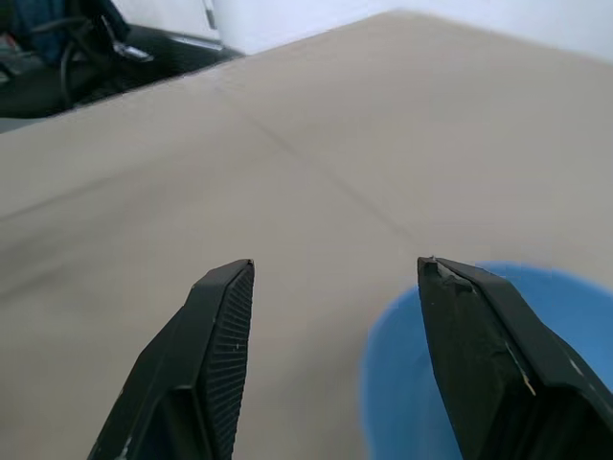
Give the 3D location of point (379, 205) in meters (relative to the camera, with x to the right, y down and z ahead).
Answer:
(0.059, -0.018, 0.287)

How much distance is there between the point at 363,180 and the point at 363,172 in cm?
1.3

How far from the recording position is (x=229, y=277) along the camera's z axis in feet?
0.27

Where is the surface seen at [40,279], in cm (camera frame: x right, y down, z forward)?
(-18.6, 3.5, 26.6)

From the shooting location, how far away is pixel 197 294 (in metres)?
0.07

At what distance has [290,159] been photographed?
0.35 m

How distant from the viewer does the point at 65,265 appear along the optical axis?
0.900ft

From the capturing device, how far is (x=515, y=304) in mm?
69

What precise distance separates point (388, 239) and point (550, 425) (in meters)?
0.20

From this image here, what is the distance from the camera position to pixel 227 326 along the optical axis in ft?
0.24

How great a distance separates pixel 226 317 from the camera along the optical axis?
2.88 inches

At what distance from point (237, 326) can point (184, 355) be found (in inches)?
0.76

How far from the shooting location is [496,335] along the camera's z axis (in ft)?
0.21

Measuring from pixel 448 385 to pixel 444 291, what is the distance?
0.066 ft

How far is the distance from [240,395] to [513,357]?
5.3 centimetres

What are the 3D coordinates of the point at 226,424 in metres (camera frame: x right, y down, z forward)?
(-0.014, 0.036, 0.069)

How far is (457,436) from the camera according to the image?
0.244ft
